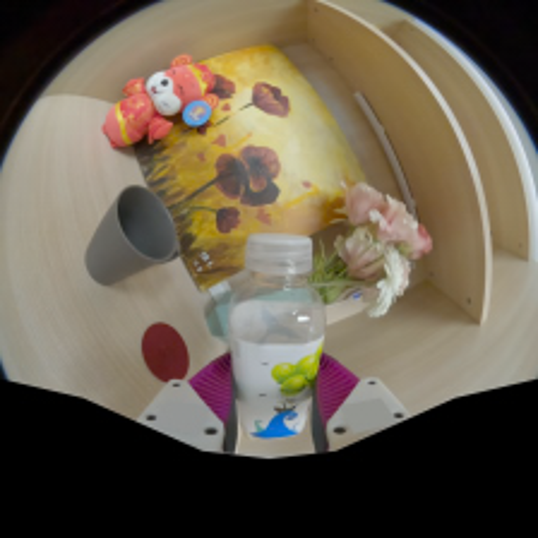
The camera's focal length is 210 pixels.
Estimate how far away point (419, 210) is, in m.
0.37
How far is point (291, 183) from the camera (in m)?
0.36
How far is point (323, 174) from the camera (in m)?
0.36
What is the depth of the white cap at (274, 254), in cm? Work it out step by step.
Actual size ≈ 3.4 cm
Opposite edges: (246, 254), (311, 254)
Size in pixels = 311 − 246 = 65 px
Depth = focal length × actual size ÷ size in pixels = 210 × 3.4 ÷ 65 = 11.0 cm
